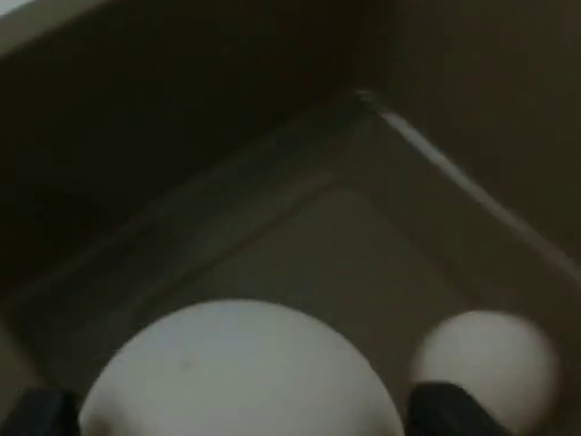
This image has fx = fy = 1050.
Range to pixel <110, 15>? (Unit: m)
Along the camera's viewing axis, pixel <110, 15> is 0.320 metres out.
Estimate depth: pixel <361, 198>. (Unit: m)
The z-distance from the camera to pixel <361, 198> is 0.394 metres.
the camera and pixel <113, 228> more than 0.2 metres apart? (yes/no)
yes
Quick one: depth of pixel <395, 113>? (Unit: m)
The distance between the lens and pixel <395, 113> is 0.399 metres.
